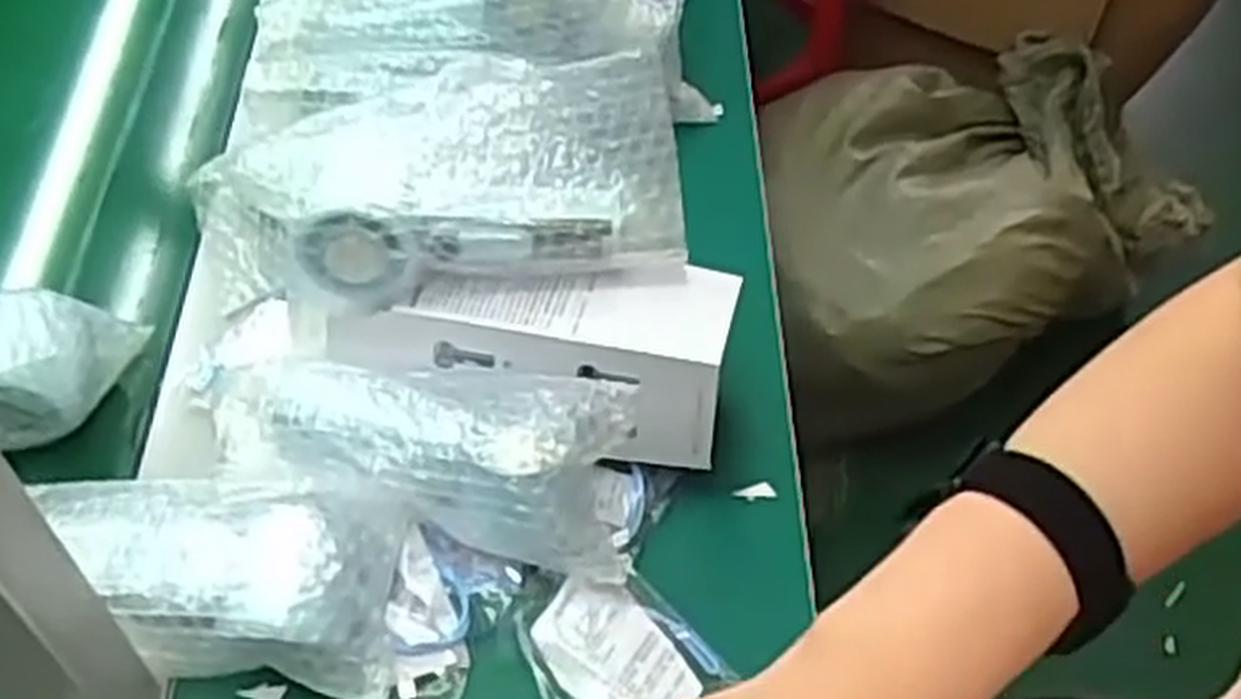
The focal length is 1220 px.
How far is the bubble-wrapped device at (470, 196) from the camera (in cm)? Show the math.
Endpoints: (200, 218), (676, 144)
True span ≈ 23.2 cm
Span in the image = sqrt((676 - 200)^2 + (218 - 144)^2) = 482 px
Depth = focal length * true span / span in the image = 1220 * 23.2 / 482 = 58.7 cm
